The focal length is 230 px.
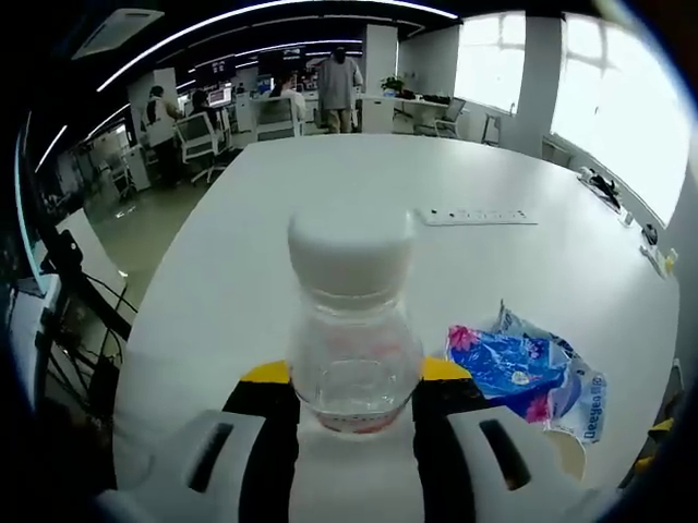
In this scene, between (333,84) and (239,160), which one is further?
(333,84)

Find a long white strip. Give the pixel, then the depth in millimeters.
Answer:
(477, 217), 380 millimeters

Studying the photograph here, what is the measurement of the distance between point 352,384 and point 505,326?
0.203m

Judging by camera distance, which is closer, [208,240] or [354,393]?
[354,393]

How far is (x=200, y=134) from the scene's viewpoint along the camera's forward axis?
1.775 m

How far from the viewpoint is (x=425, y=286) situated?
0.265 meters

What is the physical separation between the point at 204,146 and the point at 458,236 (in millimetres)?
2670

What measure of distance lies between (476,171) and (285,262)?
1.859ft

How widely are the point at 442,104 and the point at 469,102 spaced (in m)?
0.993

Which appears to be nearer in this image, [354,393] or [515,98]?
[354,393]

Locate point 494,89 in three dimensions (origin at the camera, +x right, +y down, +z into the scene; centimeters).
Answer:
(214.1, -262.5, 233.4)

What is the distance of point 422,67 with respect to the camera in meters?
3.924

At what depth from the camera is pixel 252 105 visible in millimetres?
1691

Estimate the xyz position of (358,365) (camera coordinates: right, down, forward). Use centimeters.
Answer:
(0.1, 3.5, 6.9)

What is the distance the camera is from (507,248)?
31.9 centimetres

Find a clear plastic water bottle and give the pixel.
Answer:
(351, 327)

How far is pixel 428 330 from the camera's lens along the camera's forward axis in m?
0.223

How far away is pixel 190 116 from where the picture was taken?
1642 mm

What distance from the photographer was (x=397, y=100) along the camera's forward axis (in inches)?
97.62
